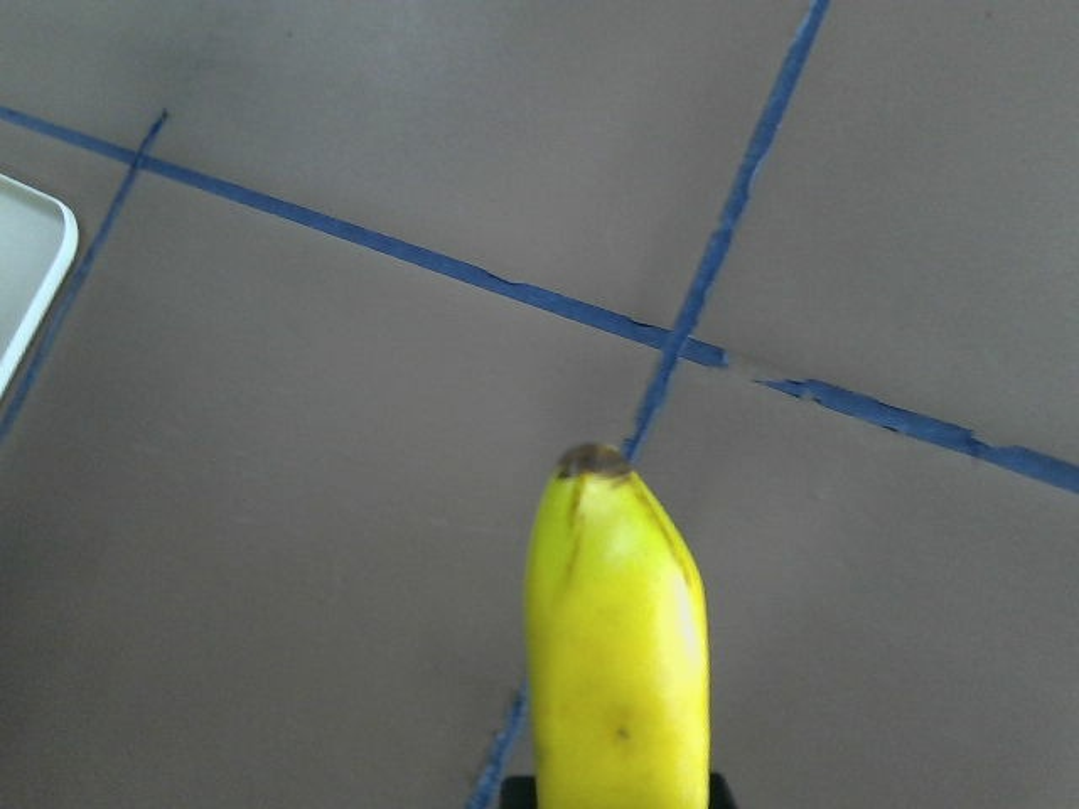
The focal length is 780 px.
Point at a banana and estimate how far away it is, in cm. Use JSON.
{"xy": [616, 622], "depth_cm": 11.3}
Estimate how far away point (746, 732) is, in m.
0.311
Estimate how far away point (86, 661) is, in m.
0.457
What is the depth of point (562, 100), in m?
0.425
